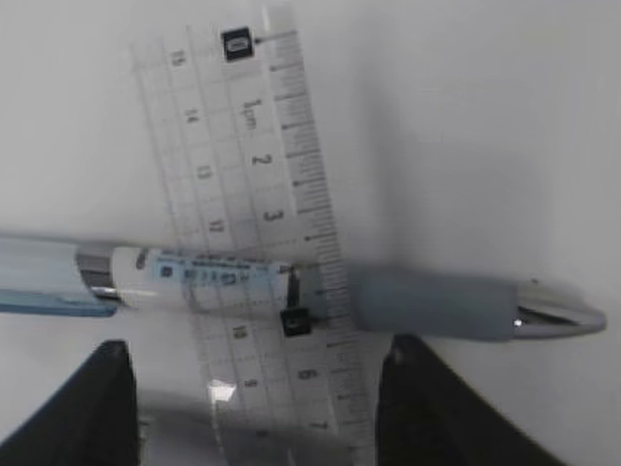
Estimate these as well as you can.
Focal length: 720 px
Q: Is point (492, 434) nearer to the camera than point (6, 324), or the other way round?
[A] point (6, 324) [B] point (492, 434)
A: [B]
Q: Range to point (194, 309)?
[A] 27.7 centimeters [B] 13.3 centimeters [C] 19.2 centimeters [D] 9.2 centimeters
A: [B]
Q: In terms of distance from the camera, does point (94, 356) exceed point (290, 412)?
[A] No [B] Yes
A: [A]
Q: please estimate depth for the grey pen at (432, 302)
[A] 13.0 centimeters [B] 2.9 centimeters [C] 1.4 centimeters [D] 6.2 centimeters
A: [A]
